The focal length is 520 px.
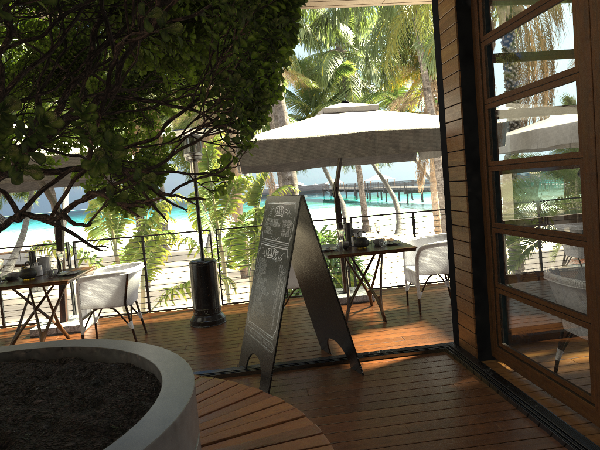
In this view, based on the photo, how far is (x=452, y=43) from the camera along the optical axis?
3933 mm

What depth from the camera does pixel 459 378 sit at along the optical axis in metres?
3.71

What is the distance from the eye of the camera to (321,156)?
14.5ft

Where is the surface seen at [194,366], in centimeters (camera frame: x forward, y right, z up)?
(442, -89, -129)

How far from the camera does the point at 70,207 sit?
115 centimetres

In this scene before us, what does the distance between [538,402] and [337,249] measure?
263 centimetres

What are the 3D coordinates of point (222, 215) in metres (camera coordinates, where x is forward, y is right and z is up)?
(13.16, -1.97, -0.02)

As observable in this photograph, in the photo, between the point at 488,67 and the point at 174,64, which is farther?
the point at 488,67

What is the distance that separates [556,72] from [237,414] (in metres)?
2.50

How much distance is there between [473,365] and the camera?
12.7ft

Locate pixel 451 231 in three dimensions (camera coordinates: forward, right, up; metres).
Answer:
(4.27, 1.24, -0.13)

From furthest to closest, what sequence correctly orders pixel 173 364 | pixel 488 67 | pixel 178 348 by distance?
pixel 178 348
pixel 488 67
pixel 173 364

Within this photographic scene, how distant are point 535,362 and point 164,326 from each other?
3919 mm

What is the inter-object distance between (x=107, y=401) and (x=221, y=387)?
886mm

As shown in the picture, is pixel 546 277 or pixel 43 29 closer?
pixel 43 29

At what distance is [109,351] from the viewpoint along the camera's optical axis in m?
2.18

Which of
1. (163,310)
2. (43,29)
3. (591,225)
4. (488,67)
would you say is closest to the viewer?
(43,29)

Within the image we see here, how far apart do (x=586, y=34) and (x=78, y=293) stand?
4.67 metres

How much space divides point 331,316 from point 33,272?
3069mm

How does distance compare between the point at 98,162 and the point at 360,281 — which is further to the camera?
the point at 360,281

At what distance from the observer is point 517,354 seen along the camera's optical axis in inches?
143

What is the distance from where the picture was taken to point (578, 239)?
2.86 metres

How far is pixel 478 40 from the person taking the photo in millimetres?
3785
